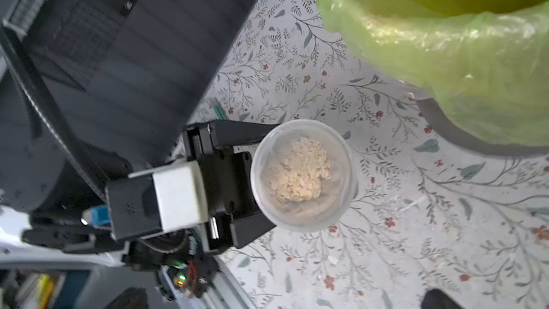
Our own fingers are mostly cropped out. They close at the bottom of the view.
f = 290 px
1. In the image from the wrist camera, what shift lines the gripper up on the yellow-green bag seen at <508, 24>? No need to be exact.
Right: 4 in / up: 3 in
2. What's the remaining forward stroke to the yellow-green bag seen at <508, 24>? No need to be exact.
3 in
